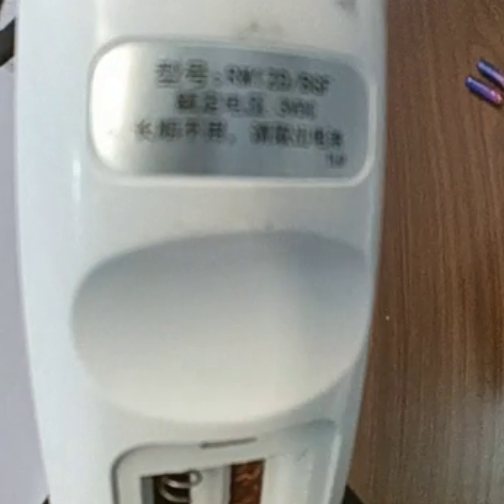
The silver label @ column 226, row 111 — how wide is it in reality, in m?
0.014 m
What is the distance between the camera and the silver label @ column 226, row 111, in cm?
5.0 cm
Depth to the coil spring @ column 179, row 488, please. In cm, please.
6.4 cm
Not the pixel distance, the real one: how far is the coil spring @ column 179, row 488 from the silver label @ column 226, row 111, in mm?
51 mm
